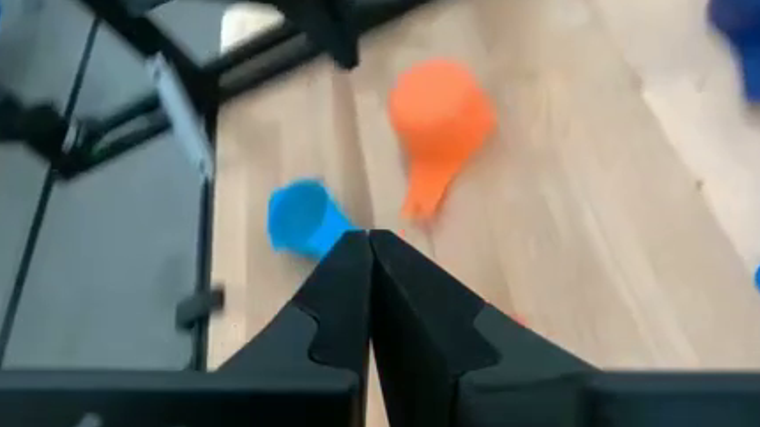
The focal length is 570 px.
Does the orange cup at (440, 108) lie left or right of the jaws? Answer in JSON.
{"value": "right"}
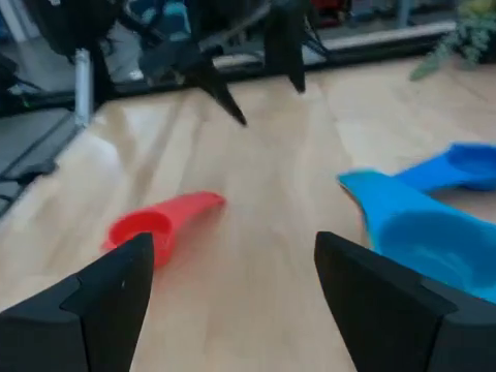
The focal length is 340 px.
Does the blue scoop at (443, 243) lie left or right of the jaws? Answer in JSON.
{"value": "right"}
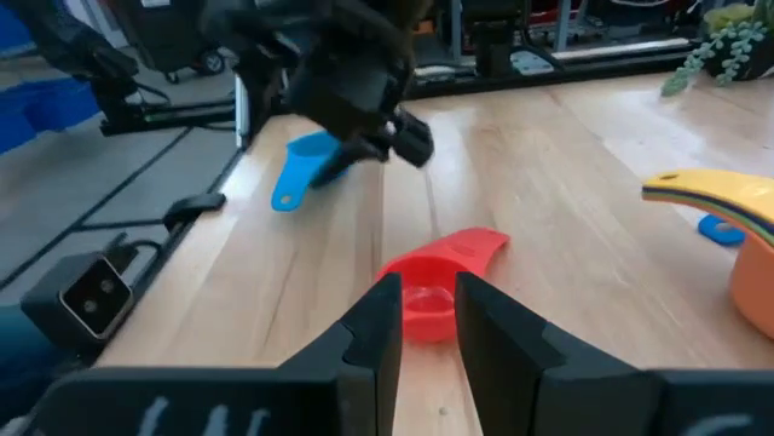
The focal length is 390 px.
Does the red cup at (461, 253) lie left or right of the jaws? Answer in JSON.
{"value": "right"}
